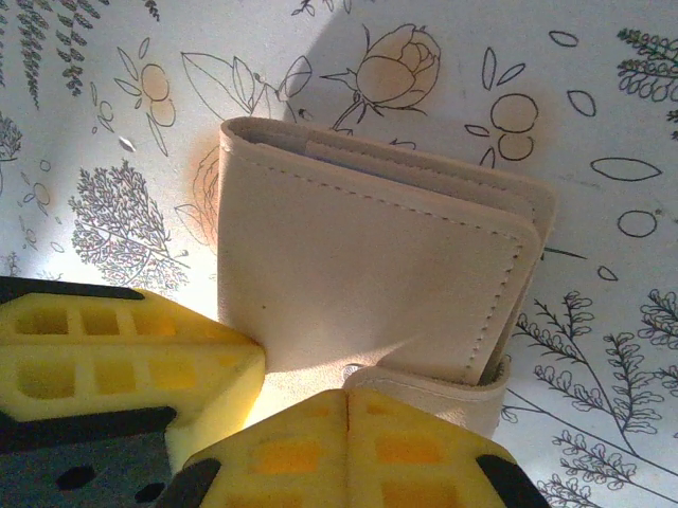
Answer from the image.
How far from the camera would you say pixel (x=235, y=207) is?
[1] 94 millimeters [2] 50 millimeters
1
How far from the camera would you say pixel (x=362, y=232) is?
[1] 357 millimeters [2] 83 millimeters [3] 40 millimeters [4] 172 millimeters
2
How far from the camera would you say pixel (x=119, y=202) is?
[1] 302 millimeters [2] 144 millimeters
2
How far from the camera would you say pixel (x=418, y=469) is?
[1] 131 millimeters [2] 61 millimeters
2
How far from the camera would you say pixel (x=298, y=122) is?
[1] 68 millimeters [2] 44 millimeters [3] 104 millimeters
3
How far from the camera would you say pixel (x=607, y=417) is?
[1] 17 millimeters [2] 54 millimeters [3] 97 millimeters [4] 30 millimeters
3
